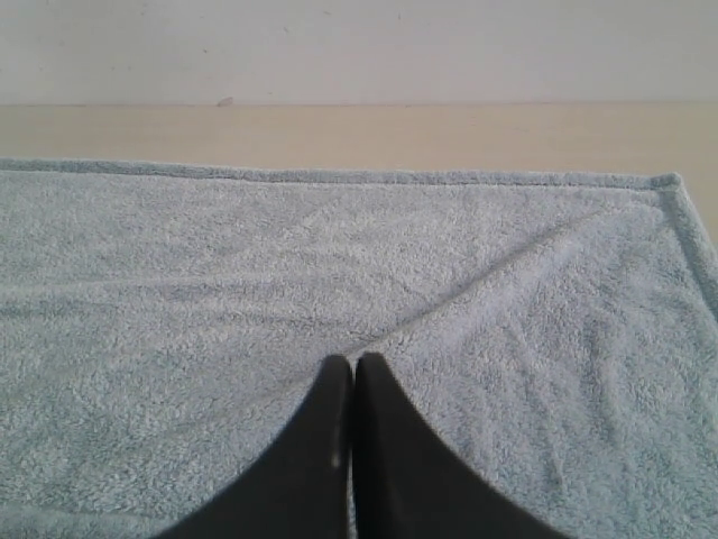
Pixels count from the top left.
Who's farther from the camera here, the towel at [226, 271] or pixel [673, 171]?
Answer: Ranking the towel at [226, 271] and pixel [673, 171] by depth, the farther comes out as pixel [673, 171].
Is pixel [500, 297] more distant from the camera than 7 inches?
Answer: Yes.
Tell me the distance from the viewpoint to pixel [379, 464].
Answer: Relative to the camera, pixel [379, 464] sits at a depth of 3.0 inches.
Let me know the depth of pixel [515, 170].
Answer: Pixel [515, 170] sits 20.1 inches from the camera.
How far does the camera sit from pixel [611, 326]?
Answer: In this image, the depth of pixel [611, 326] is roughly 13.7 inches.
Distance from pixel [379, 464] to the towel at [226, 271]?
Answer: Between the towel at [226, 271] and pixel [379, 464], the distance is 13.3 inches.
